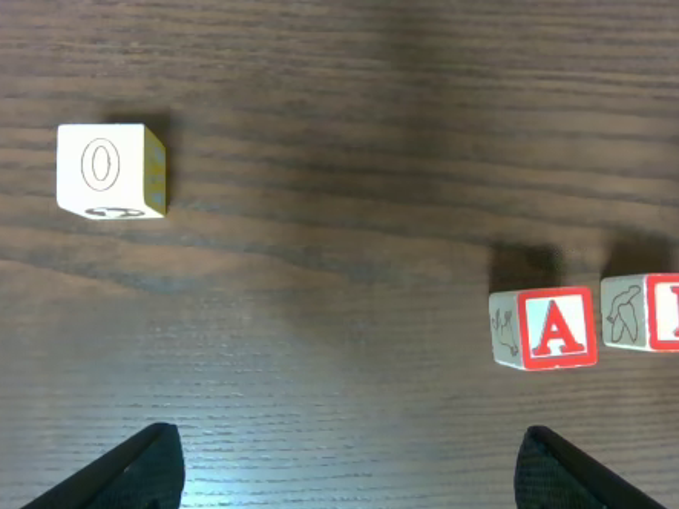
To bring the tool in line with the cube at (557, 328), nudge it right.
Along the tool axis, the cube at (557, 328) sits beyond the tool tip by 8.8 cm.
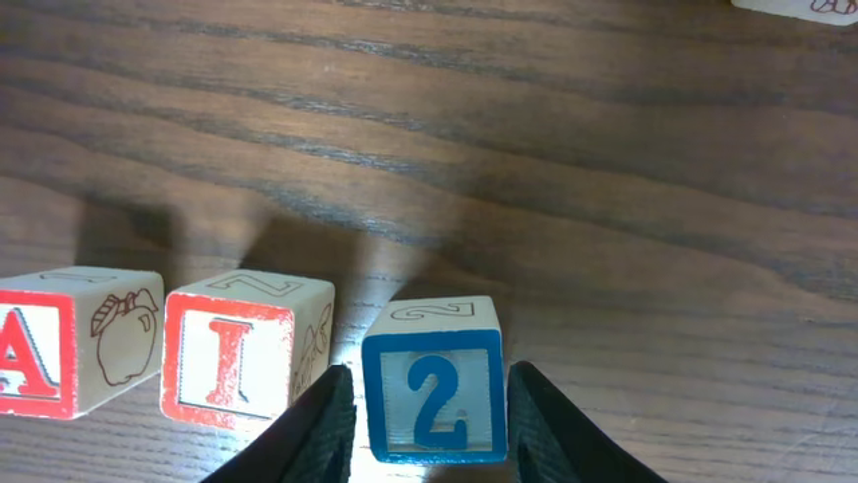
To bring the tool in line with the cube at (60, 345), nudge it left.
Along the tool axis, the cube at (60, 345) sits beyond the tool tip by 0.6 cm.
